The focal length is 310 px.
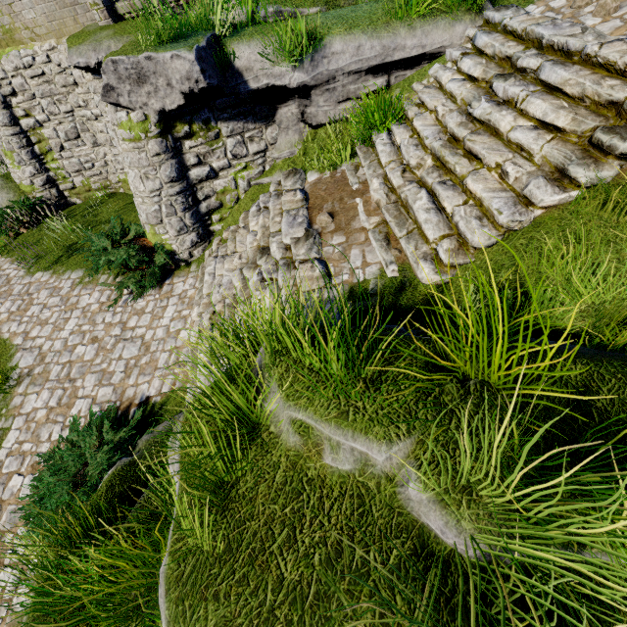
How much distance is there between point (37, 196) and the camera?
476 inches

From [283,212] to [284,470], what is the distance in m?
5.04

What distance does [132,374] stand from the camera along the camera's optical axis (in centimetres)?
671

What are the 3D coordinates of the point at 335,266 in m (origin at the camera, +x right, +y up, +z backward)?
(0.35, 0.73, -4.93)

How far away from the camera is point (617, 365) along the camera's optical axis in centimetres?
212

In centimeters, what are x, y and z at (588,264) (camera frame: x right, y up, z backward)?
(241, 43, -275)

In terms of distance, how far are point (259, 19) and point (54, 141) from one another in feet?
30.4

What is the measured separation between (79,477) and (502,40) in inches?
379

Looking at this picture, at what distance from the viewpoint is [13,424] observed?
656 cm

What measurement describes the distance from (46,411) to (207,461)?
640cm

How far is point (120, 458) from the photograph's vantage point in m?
5.20

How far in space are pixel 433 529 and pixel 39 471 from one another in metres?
6.75

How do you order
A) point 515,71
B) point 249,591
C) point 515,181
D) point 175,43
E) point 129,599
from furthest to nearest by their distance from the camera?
1. point 175,43
2. point 515,71
3. point 515,181
4. point 129,599
5. point 249,591

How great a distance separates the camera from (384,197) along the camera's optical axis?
5.20 metres

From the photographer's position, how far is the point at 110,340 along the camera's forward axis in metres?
7.43

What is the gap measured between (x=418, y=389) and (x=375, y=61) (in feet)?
21.7

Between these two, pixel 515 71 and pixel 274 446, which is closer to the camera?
pixel 274 446

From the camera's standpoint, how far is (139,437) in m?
5.56

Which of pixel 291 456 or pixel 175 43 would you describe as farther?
pixel 175 43

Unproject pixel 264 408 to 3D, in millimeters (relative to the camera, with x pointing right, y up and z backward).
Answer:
(-396, -757, -2510)

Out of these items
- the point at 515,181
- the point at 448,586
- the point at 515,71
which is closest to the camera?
the point at 448,586

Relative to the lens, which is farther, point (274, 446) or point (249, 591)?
point (274, 446)

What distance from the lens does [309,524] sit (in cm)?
180
